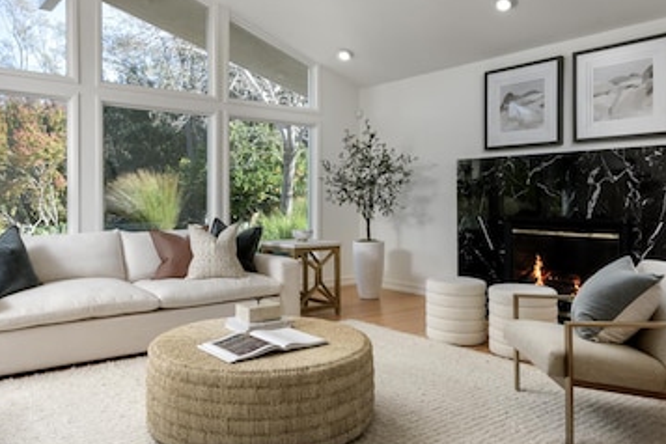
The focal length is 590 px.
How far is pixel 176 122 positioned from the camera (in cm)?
544

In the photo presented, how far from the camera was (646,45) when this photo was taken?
448 cm

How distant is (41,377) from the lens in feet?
10.8

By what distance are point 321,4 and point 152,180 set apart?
222cm

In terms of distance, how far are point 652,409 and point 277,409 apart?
1916 millimetres

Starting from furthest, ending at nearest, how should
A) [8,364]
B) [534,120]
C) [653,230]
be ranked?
[534,120] > [653,230] > [8,364]

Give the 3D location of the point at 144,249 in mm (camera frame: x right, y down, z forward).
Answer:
(-1424, 200, 4374)

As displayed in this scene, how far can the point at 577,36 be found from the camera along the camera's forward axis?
488 cm

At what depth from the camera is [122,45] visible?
5.06m

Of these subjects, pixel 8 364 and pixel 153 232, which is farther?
pixel 153 232

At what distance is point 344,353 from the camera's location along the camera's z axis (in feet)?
8.24

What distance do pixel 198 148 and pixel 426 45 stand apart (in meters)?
2.38

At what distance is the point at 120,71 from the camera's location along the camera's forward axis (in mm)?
5037

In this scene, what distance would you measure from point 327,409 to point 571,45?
397cm

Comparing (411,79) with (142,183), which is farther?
(411,79)

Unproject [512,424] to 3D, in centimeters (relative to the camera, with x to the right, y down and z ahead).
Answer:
(81, 92, 273)

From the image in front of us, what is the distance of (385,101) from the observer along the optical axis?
6615mm

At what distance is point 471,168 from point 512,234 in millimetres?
755

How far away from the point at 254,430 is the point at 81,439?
83cm

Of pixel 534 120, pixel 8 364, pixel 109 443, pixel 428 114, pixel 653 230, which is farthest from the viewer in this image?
pixel 428 114

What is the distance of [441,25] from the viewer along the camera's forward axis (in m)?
5.14

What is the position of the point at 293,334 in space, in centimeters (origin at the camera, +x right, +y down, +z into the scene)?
(-18, 52, 271)

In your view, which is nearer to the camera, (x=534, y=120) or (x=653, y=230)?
(x=653, y=230)
